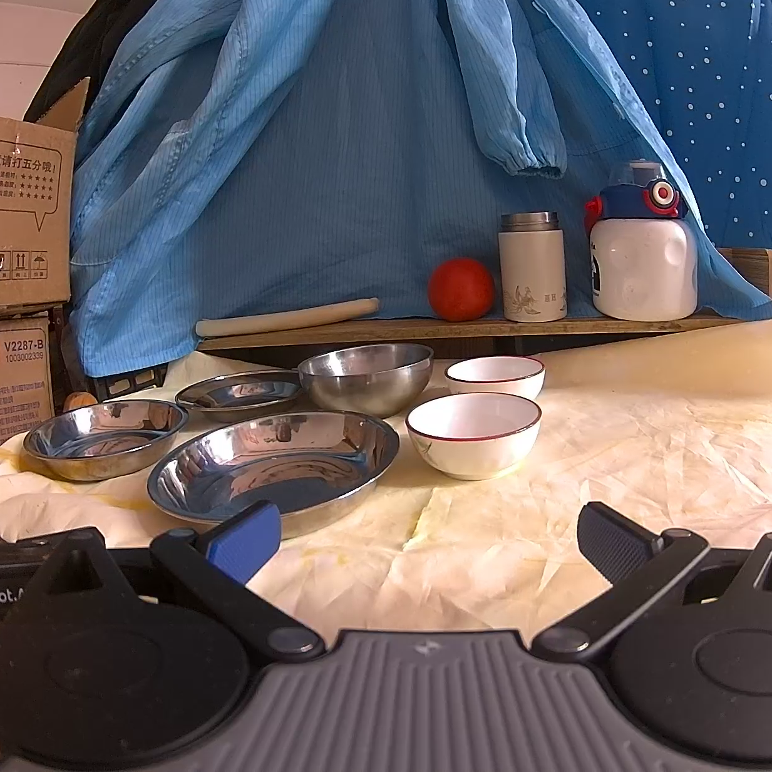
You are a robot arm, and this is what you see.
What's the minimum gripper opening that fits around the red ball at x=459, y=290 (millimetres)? 70 millimeters
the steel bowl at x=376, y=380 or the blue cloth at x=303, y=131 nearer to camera the steel bowl
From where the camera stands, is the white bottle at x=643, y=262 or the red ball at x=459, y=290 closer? the white bottle
